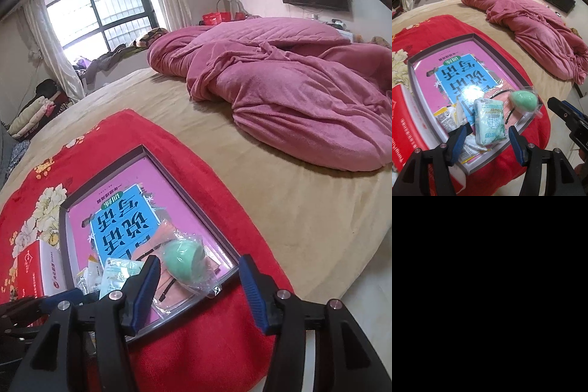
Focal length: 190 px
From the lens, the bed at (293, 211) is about 23 cm away.
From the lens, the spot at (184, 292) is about 19 cm away.
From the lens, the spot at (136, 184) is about 33 cm away.
